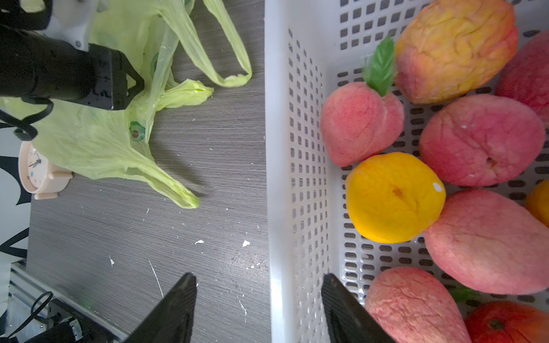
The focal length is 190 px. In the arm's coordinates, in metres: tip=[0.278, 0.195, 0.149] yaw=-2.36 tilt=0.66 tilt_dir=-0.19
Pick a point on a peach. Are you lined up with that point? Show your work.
Peach: pixel (481, 142)
Going straight down, the gripper lands at: (285, 260)
Offset right in the image ≈ 0.121 m
Offset up in the image ≈ 0.072 m
Image right, in the arm's axes = (cos(yaw), sin(yaw)) = (cos(-2.36), sin(-2.36)) = (-0.710, -0.704)
Image up, in the arm's axes = (-sin(yaw), cos(yaw)) = (0.704, -0.710)
Move = offset right × image right + offset up × image up = 0.121 × (-0.710, -0.704) + 0.072 × (0.704, -0.710) = (-0.035, -0.136) m
Goal = tip + move = (0.278, 0.195) + (-0.035, -0.136) = (0.243, 0.059) m
Length of the move = √((-0.035)² + (-0.136)²) = 0.140 m
Lined up (within 0.02 m)? 0.140 ≥ 0.02, so no
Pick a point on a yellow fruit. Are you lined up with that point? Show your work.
Yellow fruit: pixel (395, 189)
Going straight down, the gripper lands at: (285, 260)
Offset right in the image ≈ 0.070 m
Offset up in the image ≈ 0.042 m
Image right, in the arm's axes = (cos(yaw), sin(yaw)) = (cos(-2.36), sin(-2.36)) = (-0.710, -0.704)
Image up, in the arm's axes = (-sin(yaw), cos(yaw)) = (0.704, -0.710)
Move = offset right × image right + offset up × image up = 0.070 × (-0.710, -0.704) + 0.042 × (0.704, -0.710) = (-0.020, -0.079) m
Goal = tip + move = (0.278, 0.195) + (-0.020, -0.079) = (0.258, 0.116) m
Length of the move = √((-0.020)² + (-0.079)²) = 0.081 m
Lined up (within 0.02 m)? 0.081 ≥ 0.02, so no
